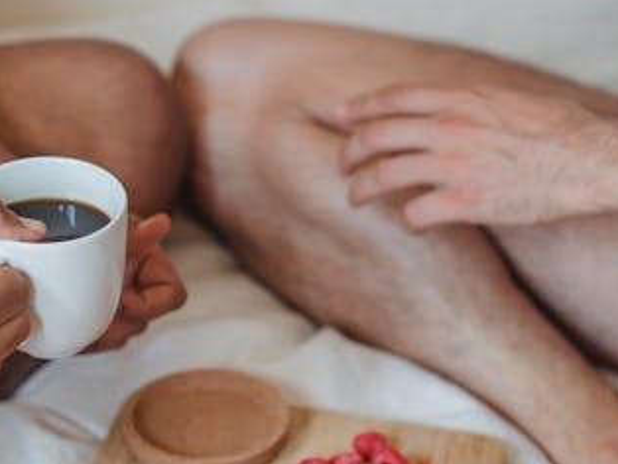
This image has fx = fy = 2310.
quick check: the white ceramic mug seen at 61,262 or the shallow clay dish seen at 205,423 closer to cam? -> Should be the white ceramic mug.
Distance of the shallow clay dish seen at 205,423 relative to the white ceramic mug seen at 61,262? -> approx 0.278m
